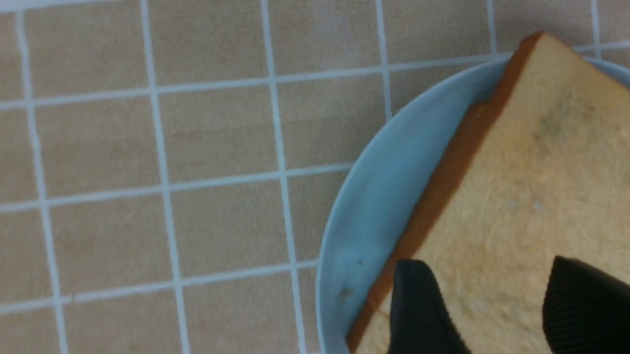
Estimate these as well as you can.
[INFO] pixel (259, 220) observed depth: 0.194 m.
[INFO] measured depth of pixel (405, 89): 0.197 m.
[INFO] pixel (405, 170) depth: 0.193 m.
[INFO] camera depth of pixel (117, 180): 0.187 m.
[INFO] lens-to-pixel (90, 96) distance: 0.185 m.
